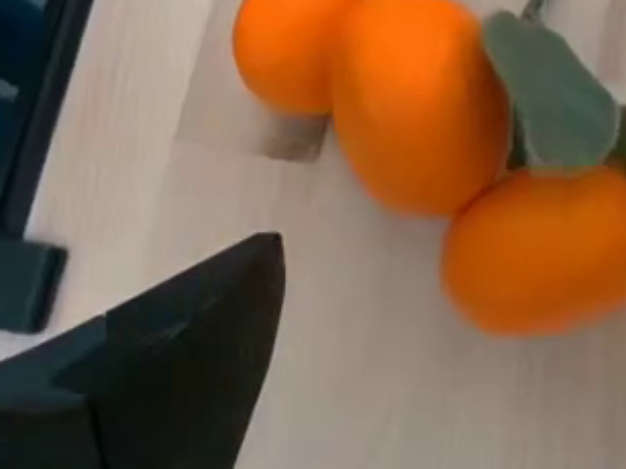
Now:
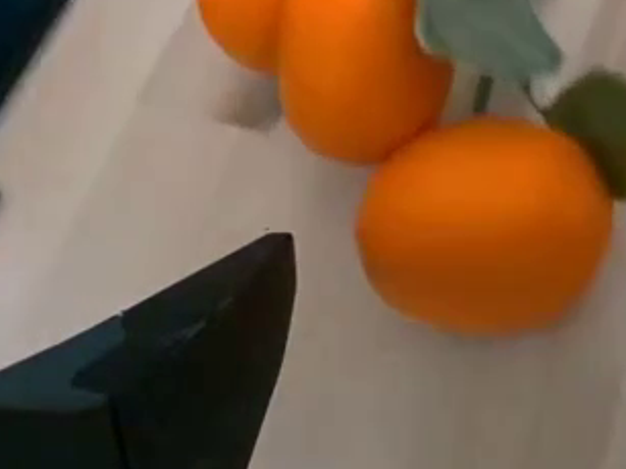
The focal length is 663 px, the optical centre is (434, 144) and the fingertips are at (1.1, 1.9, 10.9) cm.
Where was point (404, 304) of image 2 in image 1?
[496, 335]
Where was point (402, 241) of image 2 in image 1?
[494, 292]
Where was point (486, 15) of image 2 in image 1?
[552, 83]
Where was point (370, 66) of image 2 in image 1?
[444, 140]
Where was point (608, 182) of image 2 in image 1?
out of view
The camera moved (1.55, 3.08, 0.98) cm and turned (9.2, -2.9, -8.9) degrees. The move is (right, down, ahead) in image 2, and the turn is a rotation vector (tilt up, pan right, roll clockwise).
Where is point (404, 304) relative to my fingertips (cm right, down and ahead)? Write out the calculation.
Same point in image 1: (496, 335)
Lens distortion: small
Corrected for the turn = (496, 335) rotated by (-9.2, 2.9, 8.9) degrees = (494, 469)
Disparity in y = 469 − 304 = 165 px
Pixels from centre = 469 − 144 = 325 px
Depth = (focal length × move down − pixels from centre × move ahead) / disparity = (663 × 3.08 − 325 × 0.98) / 165 = (2042.04 − 318.5) / 165 = 1723.54 / 165 = 10.4 cm
Right of the camera = (x − centre x) × depth / focal length = (404 − 434) × 10.4 / 663 = -0.5 cm
Down from the camera = (y − centre y) × depth / focal length = (304 − 144) × 10.4 / 663 = 2.5 cm
From the fingertips = (right, down, depth) − fingertips = (-0.5, 2.5, 10.4) − (1.1, 1.9, 10.9) = (-1.6, 0.6, -0.5) cm
Between the fingers? yes
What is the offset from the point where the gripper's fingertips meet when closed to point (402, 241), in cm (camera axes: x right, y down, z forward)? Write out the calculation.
Same point in image 1: (494, 292)
Lens distortion: small
Corrected for the turn = (494, 292) rotated by (-9.2, 2.9, 8.9) degrees = (498, 420)
Disparity in y = 420 − 241 = 179 px
Pixels from centre = 420 − 144 = 276 px
Depth = (focal length × move down − pixels from centre × move ahead) / disparity = (663 × 3.08 − 276 × 0.98) / 179 = (2042.04 − 270.48) / 179 = 1771.56 / 179 = 9.9 cm
Right of the camera = (x − centre x) × depth / focal length = (402 − 434) × 9.9 / 663 = -0.5 cm
Down from the camera = (y − centre y) × depth / focal length = (241 − 144) × 9.9 / 663 = 1.4 cm
From the fingertips = (right, down, depth) − fingertips = (-0.5, 1.4, 9.9) − (1.1, 1.9, 10.9) = (-1.6, -0.5, -1.0) cm
Between the fingers? yes
